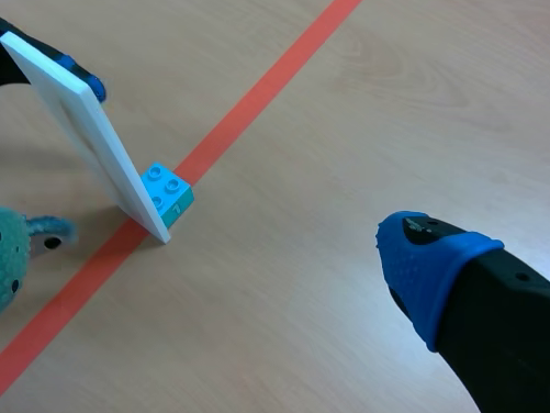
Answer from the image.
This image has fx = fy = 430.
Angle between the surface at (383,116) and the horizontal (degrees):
0
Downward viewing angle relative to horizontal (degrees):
64
